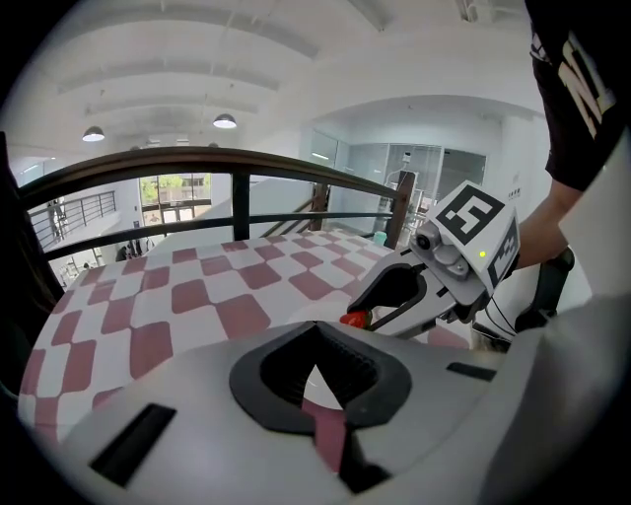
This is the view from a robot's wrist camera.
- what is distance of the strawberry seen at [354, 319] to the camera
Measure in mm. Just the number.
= 151
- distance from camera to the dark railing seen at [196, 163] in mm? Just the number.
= 321
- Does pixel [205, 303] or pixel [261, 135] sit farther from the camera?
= pixel [261, 135]
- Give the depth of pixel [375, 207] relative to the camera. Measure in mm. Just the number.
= 3641
